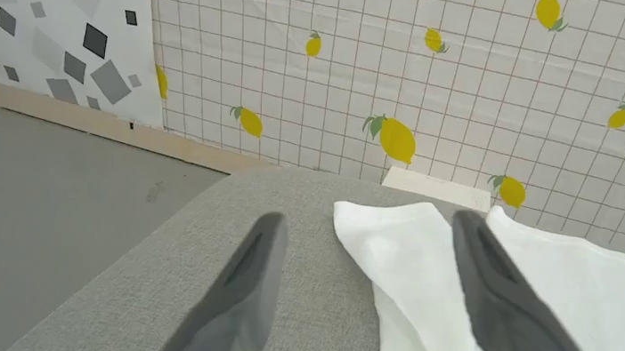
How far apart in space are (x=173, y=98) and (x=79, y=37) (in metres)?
0.26

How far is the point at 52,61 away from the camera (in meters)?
1.14

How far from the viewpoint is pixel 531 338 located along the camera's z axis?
73mm

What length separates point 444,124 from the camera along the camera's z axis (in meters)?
0.85

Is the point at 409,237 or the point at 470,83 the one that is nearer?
the point at 409,237

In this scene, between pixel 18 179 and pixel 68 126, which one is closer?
pixel 18 179

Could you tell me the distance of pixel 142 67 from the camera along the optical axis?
1048 mm

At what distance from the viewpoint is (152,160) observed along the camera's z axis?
1.15 metres

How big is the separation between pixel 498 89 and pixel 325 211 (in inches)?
22.22

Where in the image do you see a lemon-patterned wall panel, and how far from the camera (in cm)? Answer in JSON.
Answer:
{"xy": [495, 67], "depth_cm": 77.7}

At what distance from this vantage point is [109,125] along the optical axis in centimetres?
117.5

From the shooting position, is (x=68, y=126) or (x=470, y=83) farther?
(x=68, y=126)

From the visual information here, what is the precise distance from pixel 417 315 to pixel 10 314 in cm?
71.3

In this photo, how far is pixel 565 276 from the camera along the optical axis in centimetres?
30.5

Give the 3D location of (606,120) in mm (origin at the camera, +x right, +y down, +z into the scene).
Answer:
(527, -101, 742)

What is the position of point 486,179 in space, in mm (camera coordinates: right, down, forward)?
(356, 8, 869)

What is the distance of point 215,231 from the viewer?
0.34 meters

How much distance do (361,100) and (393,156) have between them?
137 millimetres
